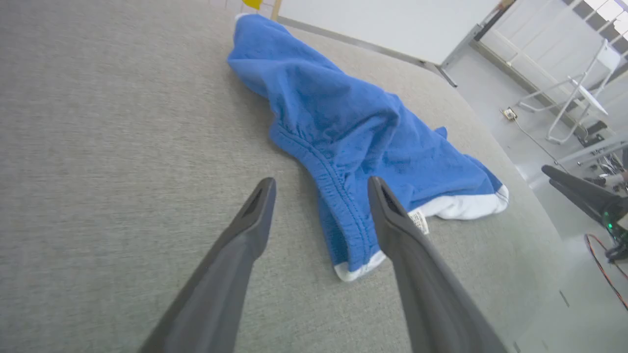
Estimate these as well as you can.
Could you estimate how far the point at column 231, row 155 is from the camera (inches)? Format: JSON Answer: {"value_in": 7.3}
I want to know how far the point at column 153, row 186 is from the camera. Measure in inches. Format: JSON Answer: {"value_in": 5.9}
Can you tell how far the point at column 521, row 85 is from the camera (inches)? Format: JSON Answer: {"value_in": 99.6}
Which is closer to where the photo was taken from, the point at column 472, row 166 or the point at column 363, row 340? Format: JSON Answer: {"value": "point at column 363, row 340"}
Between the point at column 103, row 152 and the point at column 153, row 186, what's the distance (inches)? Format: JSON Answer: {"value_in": 1.5}
